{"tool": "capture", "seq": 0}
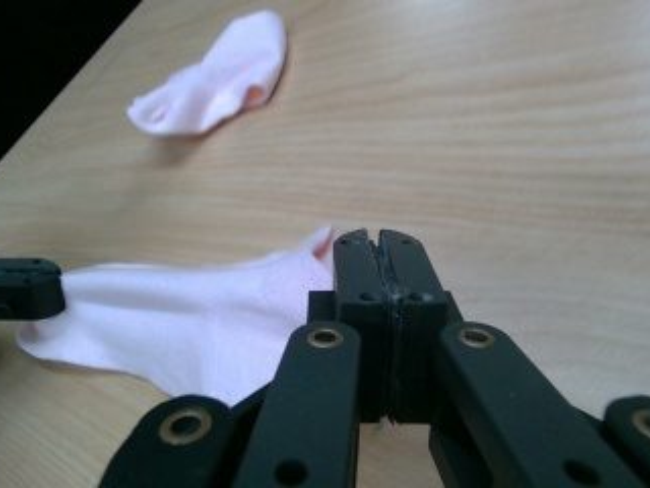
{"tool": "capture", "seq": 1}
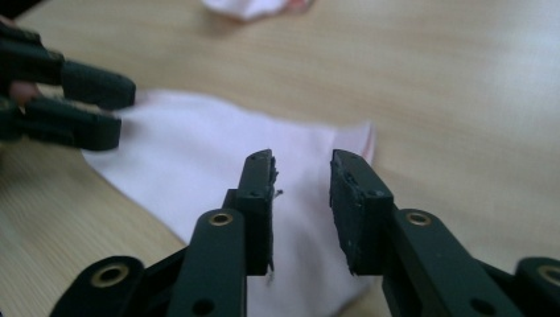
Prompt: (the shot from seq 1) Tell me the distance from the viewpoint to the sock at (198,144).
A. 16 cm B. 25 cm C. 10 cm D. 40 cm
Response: A. 16 cm

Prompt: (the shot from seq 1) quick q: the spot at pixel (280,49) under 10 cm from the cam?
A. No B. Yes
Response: A. No

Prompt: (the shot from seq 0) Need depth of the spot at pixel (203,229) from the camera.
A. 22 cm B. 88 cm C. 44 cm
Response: A. 22 cm

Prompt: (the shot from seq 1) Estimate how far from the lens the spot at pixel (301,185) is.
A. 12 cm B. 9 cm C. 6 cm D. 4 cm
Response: A. 12 cm

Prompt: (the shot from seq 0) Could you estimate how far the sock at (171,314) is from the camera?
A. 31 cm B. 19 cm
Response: B. 19 cm

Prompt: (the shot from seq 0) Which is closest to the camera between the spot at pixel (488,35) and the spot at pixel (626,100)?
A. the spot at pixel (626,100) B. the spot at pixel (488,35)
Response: A. the spot at pixel (626,100)

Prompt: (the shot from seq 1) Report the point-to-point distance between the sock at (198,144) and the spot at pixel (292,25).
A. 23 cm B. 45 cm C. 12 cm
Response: C. 12 cm

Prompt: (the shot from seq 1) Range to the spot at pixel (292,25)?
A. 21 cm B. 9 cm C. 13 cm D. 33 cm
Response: A. 21 cm

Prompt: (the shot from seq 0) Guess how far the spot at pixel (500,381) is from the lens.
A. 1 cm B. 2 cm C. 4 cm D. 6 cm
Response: D. 6 cm

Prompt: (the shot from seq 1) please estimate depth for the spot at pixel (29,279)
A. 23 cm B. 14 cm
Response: B. 14 cm

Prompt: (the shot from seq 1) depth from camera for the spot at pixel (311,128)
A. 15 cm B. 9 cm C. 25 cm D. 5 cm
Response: A. 15 cm

